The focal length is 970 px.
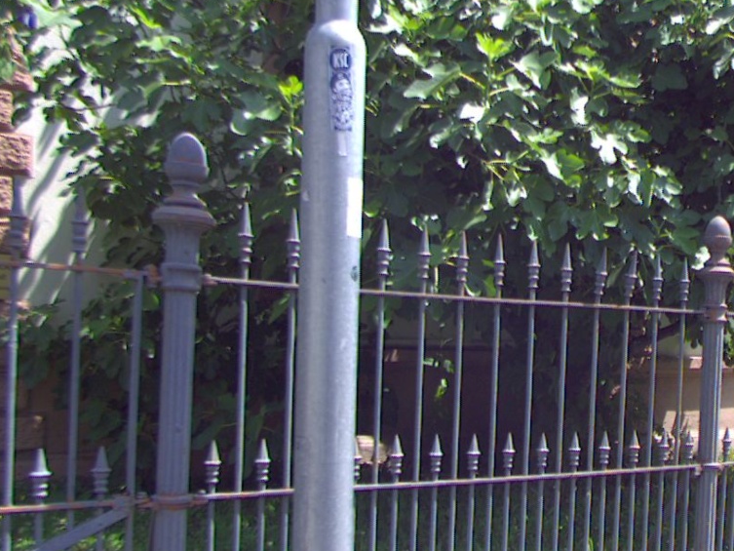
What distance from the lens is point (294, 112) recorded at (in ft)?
13.8

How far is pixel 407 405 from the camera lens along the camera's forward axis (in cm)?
761

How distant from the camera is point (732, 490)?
5.62 meters

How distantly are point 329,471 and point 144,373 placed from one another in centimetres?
132

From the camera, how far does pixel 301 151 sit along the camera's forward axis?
4.29 meters

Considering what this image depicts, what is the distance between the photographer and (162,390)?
666 centimetres

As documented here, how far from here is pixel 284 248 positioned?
4.43 metres

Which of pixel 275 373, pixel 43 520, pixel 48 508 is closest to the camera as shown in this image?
pixel 43 520

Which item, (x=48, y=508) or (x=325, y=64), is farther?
(x=48, y=508)

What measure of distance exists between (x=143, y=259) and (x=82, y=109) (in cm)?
324

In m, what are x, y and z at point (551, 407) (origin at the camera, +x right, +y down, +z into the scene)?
(1.24, 0.84, 6.39)

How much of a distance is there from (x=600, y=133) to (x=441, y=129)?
0.73m

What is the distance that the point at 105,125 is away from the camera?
15.6ft

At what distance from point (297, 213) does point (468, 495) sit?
2283mm

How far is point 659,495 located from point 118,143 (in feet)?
11.3

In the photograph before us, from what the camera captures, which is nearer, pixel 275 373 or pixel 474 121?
pixel 474 121

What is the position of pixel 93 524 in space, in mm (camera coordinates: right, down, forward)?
(-1307, 1171, 4933)

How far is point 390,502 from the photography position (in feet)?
17.6

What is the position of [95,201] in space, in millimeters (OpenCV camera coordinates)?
(-646, -166, 2558)

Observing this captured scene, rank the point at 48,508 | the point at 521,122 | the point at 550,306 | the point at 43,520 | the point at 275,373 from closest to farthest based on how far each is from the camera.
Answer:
the point at 521,122, the point at 550,306, the point at 43,520, the point at 48,508, the point at 275,373

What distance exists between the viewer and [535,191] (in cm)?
436

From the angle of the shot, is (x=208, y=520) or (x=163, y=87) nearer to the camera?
(x=163, y=87)

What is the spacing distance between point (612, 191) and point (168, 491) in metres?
3.12
